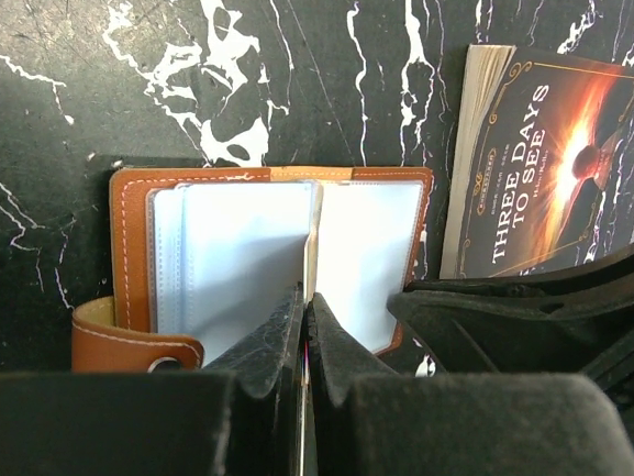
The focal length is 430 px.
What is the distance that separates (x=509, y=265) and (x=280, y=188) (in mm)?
208

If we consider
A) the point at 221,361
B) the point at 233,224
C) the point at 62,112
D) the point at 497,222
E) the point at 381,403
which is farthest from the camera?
the point at 497,222

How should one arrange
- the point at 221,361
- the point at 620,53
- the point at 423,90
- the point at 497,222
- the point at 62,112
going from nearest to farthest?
the point at 221,361 < the point at 62,112 < the point at 423,90 < the point at 497,222 < the point at 620,53

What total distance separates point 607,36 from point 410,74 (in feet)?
0.73

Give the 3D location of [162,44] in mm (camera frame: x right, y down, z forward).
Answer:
(-48, -60, 133)

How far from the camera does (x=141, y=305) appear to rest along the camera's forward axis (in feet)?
0.46

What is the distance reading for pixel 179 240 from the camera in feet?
0.47

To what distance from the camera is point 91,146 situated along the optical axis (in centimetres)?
12.8

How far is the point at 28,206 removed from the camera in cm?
12.1

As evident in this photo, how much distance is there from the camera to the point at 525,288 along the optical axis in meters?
0.20

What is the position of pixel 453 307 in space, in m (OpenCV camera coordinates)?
(0.063, 0.032, 0.200)

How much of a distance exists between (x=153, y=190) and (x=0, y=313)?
5.7 centimetres

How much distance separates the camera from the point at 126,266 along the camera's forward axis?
0.14 m

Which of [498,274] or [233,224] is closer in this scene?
[233,224]

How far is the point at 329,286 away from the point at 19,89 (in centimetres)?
13.4

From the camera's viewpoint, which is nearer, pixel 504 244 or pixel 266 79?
pixel 266 79

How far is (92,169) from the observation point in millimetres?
130

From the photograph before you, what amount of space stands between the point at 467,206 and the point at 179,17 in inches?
7.01

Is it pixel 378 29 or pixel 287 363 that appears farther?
pixel 378 29

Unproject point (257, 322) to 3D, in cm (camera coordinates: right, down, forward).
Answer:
(-2.3, 3.3, 16.8)

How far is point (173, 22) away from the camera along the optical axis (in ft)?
0.44

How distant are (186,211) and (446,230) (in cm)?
16.6

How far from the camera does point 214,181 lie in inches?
5.81
